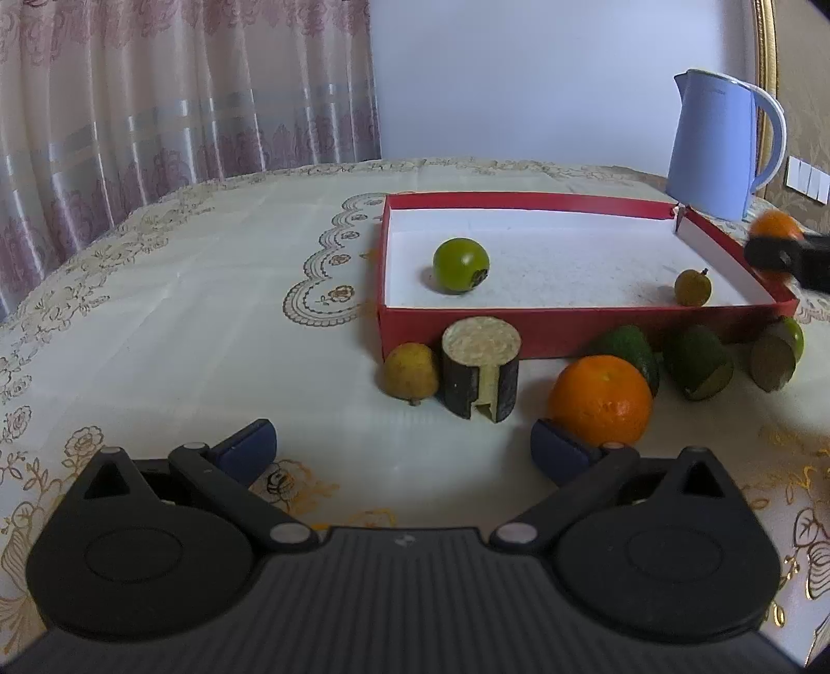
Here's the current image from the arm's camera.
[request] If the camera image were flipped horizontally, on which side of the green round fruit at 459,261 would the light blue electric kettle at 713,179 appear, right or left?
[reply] Left
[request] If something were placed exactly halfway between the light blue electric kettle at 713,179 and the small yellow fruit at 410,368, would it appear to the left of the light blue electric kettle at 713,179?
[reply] Yes
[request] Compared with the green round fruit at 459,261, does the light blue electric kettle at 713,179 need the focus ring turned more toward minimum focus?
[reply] No
